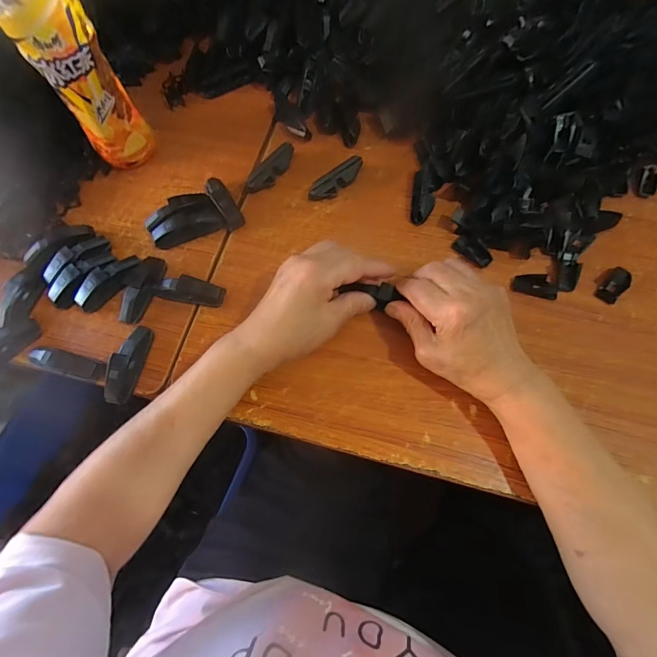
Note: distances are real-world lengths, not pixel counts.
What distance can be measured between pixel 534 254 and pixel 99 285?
0.443 metres

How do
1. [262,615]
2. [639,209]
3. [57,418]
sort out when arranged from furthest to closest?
[57,418]
[639,209]
[262,615]

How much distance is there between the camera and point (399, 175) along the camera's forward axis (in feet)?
1.430

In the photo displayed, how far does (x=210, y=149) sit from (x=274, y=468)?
0.389 meters

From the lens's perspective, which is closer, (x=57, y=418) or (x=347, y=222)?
(x=347, y=222)

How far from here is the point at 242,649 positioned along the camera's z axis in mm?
235

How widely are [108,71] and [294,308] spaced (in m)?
0.322

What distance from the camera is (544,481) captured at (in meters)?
0.287

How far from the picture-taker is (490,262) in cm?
39.0

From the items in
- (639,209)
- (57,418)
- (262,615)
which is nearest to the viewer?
(262,615)

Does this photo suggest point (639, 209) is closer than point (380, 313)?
No

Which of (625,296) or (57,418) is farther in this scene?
(57,418)

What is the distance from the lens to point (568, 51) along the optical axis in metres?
0.396

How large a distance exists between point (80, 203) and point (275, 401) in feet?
1.114

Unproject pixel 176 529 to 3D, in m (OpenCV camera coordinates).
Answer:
(-0.272, 0.361, 0.678)

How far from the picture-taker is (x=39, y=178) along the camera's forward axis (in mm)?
434

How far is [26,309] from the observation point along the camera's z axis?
38.5 cm

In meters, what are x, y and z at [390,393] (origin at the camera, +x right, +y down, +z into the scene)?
(0.056, 0.059, 0.342)

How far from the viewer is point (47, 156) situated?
0.438 metres

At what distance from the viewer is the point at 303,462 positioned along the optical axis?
416mm

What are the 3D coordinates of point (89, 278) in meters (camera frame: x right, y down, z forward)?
(-0.236, -0.050, 0.375)

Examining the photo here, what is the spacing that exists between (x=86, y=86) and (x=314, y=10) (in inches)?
11.57

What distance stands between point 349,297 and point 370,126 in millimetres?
248
